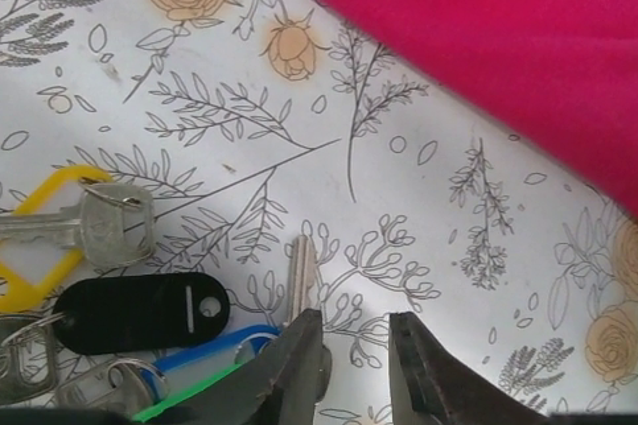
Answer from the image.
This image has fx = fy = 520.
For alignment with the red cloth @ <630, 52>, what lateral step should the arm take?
103 millimeters right.

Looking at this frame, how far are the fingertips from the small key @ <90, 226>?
80 millimeters.

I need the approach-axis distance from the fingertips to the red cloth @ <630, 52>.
100 millimeters.

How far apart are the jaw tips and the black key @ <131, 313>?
64 millimeters.

